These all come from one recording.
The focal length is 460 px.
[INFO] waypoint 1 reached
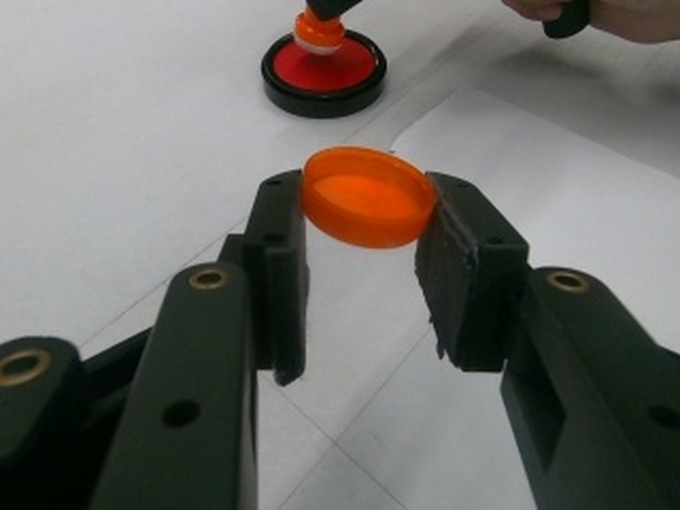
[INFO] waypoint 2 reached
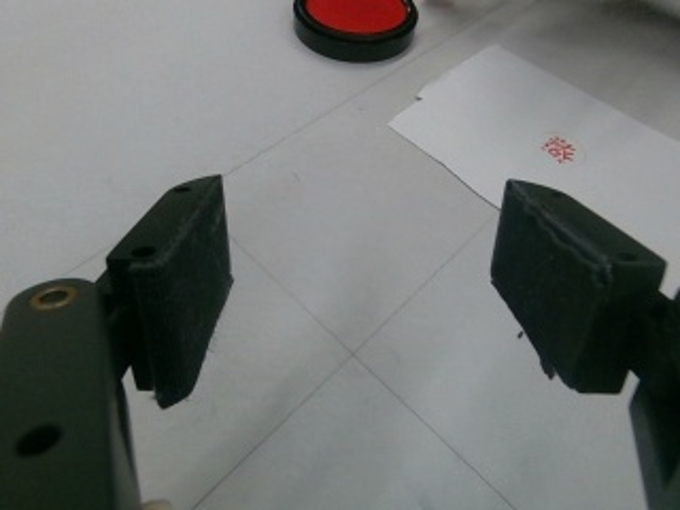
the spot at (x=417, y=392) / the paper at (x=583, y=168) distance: 137 mm
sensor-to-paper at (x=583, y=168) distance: 215 mm
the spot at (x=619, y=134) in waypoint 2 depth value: 231 mm
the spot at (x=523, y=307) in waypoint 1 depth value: 78 mm
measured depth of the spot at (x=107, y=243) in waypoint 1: 195 mm
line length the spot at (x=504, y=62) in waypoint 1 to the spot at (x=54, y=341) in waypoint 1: 284 mm
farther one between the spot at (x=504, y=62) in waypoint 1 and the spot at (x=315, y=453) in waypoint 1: the spot at (x=504, y=62) in waypoint 1
